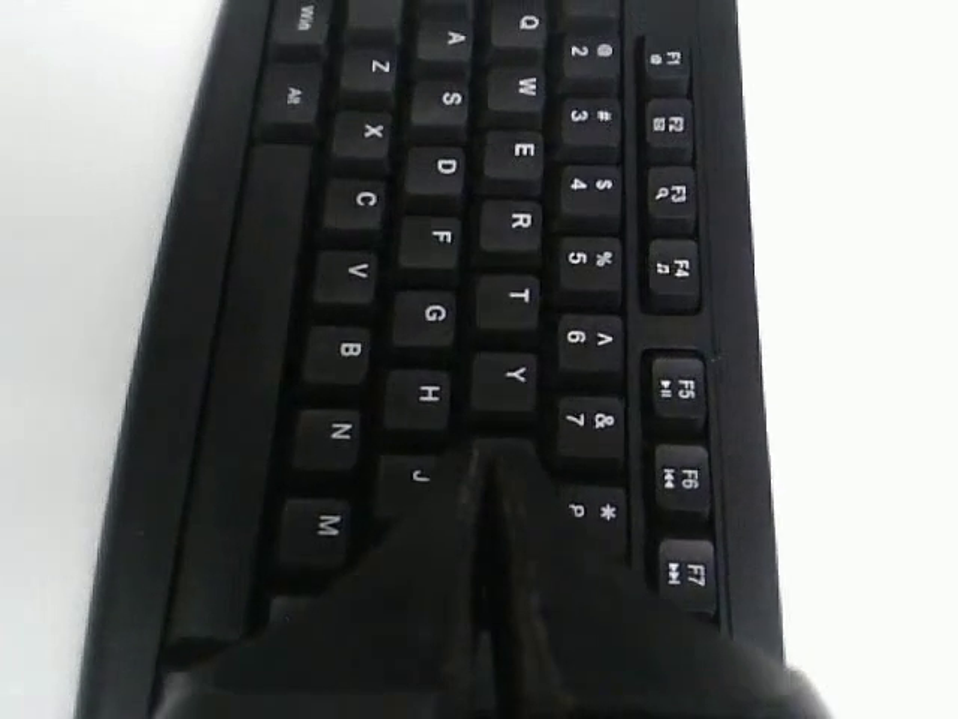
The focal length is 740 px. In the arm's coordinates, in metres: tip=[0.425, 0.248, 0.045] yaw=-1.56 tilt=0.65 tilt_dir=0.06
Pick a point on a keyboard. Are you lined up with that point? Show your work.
Keyboard: at (457, 225)
Where the gripper would land if lowered vertically: (487, 539)
Gap right in the picture: about -0.008 m
Gap up in the picture: about 0.072 m
Picture right, in the arm's axes = (cos(yaw), sin(yaw)) = (cos(-1.56), sin(-1.56)) = (0.011, -1.000)
Picture up, in the arm's axes = (-sin(yaw), cos(yaw)) = (1.000, 0.011)
Move = gap right * picture right + gap up * picture up = -0.008 * (0.011, -1.000) + 0.072 * (1.000, 0.011) = (0.072, 0.009) m
Target = tip + move = (0.425, 0.248) + (0.072, 0.009) = (0.497, 0.257) m
Distance to move = sqrt(0.072^2 + 0.009^2) = 0.073 m
Lined up (within 0.02 m)? 0.073 >= 0.02, so no
